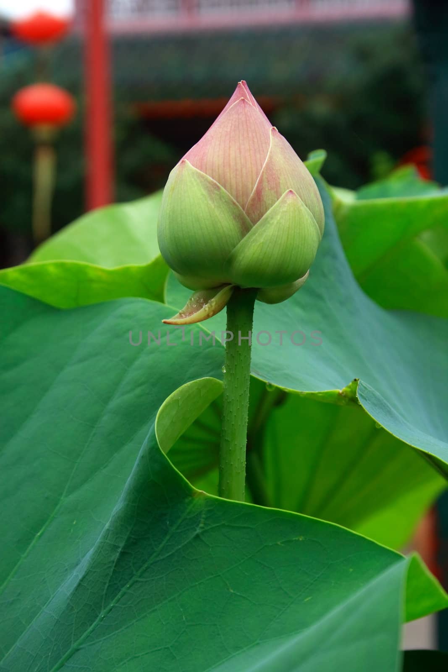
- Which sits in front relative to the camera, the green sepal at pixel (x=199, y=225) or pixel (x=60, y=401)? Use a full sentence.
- Of the green sepal at pixel (x=199, y=225) and pixel (x=60, y=401), the lower depth value goes to the green sepal at pixel (x=199, y=225).
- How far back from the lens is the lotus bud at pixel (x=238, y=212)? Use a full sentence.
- Seen from the camera, the lotus bud at pixel (x=238, y=212) lies at a depth of 514 millimetres.
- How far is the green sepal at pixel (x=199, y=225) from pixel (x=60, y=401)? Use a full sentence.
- Between the green sepal at pixel (x=199, y=225) and pixel (x=60, y=401), the distance is 158 millimetres.
